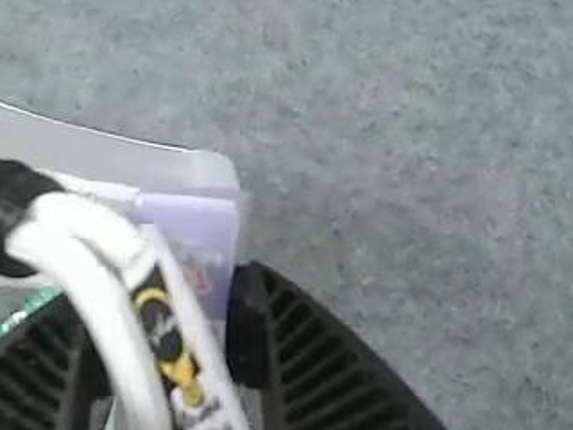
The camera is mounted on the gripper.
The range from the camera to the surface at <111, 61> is 35.4cm.
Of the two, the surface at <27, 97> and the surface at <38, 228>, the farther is the surface at <27, 97>.
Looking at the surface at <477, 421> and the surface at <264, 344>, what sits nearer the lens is the surface at <264, 344>.
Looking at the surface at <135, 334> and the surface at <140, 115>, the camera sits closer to the surface at <135, 334>.
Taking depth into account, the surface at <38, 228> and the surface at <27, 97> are 24.4cm apart.
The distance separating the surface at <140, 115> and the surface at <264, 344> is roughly 24.6cm.
